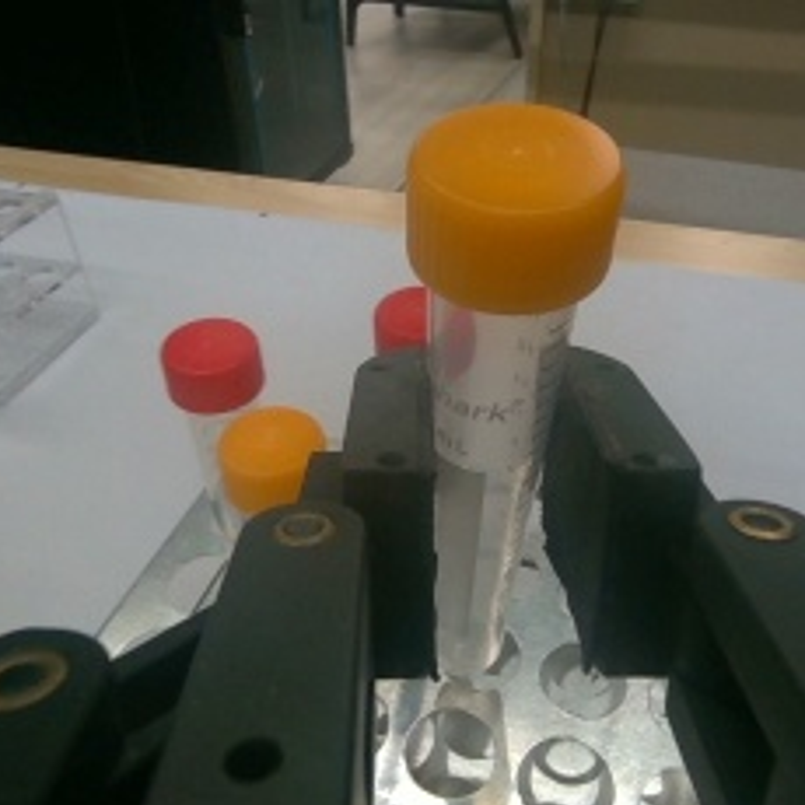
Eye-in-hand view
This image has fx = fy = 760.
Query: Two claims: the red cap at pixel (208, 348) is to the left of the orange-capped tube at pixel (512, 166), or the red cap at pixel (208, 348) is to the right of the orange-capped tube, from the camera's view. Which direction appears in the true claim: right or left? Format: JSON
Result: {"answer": "left"}
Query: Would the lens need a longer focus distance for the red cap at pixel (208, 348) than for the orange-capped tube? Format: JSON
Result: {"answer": "yes"}
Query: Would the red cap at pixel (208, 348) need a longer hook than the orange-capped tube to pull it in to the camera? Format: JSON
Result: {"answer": "yes"}
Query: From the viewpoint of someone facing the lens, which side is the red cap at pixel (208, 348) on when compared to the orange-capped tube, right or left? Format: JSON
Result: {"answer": "right"}
